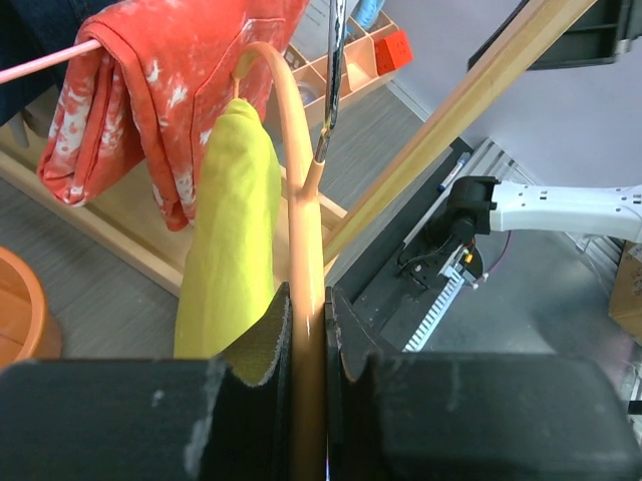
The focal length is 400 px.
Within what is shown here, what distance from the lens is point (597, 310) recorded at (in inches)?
30.67

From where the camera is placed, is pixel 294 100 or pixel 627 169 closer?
pixel 294 100

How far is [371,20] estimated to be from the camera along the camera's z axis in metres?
0.77

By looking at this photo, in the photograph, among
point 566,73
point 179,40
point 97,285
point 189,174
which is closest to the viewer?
point 179,40

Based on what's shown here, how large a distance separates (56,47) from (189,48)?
0.09 metres

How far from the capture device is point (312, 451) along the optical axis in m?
0.10

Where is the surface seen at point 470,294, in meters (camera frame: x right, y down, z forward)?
(0.263, 0.091, 0.693)

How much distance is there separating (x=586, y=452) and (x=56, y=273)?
1.908ft

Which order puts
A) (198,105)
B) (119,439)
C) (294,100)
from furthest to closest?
(198,105) → (294,100) → (119,439)

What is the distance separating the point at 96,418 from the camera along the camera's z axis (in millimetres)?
30

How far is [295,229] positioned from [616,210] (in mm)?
519

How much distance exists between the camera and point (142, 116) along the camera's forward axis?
26.1cm

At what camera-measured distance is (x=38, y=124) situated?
1.387 feet

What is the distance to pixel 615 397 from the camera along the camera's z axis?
0.109 feet

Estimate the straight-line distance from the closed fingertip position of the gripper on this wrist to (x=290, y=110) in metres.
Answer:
0.08

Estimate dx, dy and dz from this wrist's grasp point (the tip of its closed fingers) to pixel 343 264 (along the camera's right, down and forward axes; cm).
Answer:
(3.8, 1.6, 48.7)

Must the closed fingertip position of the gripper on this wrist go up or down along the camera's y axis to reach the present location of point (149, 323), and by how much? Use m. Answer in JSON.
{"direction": "down", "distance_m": 0.085}

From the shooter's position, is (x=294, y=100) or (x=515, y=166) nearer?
(x=294, y=100)

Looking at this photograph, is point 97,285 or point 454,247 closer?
point 97,285

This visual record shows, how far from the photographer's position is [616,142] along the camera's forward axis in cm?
72.9

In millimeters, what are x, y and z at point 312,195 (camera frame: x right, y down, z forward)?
(-3, -17, 142)

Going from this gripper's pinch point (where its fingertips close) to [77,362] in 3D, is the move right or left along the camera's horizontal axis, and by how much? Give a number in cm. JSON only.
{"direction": "left", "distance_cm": 1.7}

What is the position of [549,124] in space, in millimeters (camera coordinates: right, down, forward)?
(458, -238, 786)

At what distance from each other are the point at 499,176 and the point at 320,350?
84.5 cm

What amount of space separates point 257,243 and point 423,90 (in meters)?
0.81

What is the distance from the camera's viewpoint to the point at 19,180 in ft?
1.58

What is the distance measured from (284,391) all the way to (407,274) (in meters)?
0.60
